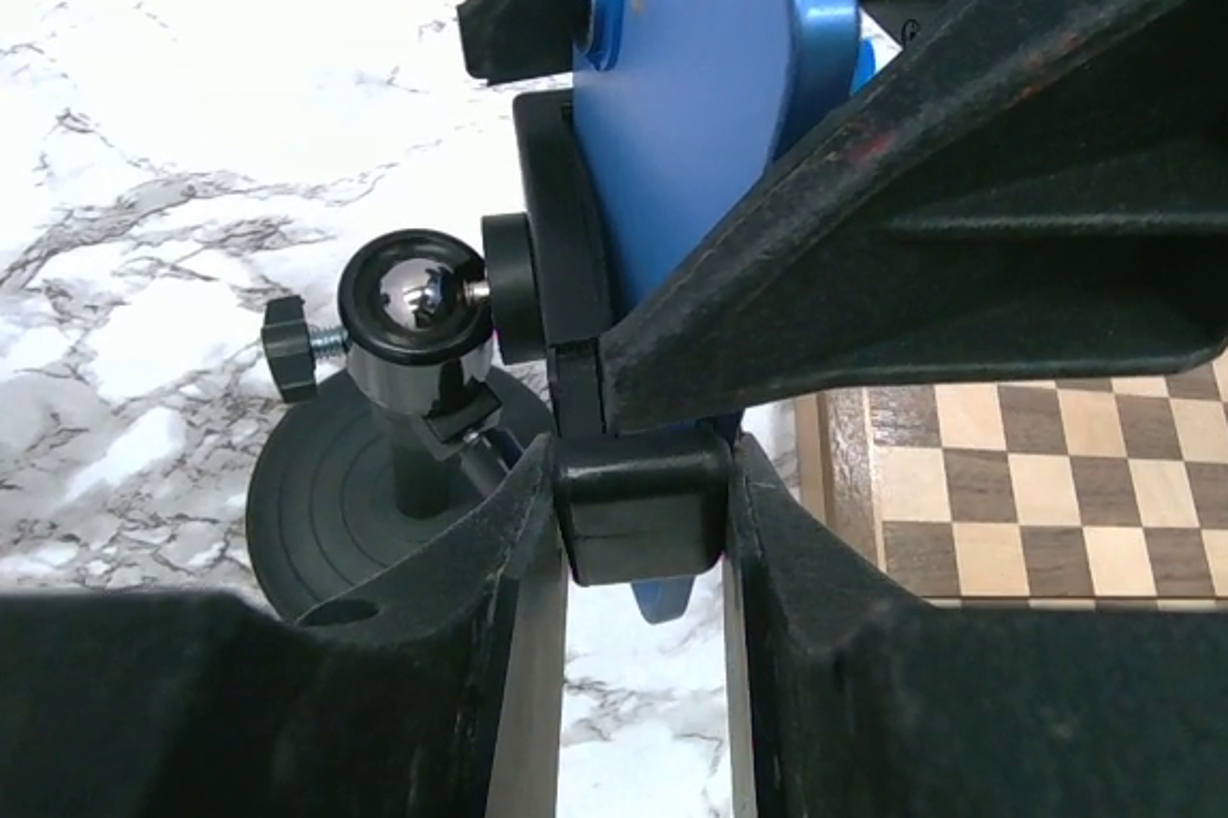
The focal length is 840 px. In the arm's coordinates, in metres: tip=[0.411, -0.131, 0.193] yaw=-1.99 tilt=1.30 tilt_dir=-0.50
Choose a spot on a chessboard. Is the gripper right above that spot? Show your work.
Chessboard: at (1207, 488)
Spot straight below the gripper: (653, 455)
Error right in the image ≈ 0.288 m
Error up in the image ≈ 0.049 m, after correcting for the viewing angle (in raw pixels, the point is below the landing spot)
Image right, in the arm's axes = (cos(yaw), sin(yaw)) = (cos(-1.99), sin(-1.99)) = (-0.407, -0.913)
Image up, in the arm's axes = (-sin(yaw), cos(yaw)) = (0.913, -0.407)
Move = error right × image right + error up × image up = 0.288 × (-0.407, -0.913) + 0.049 × (0.913, -0.407) = (-0.072, -0.283) m
New position = tip + move = (0.411, -0.131) + (-0.072, -0.283) = (0.339, -0.414) m
Length of the move = √((-0.072)² + (-0.283)²) = 0.292 m
Lined up (within 0.02 m)? 0.292 ≥ 0.02, so no
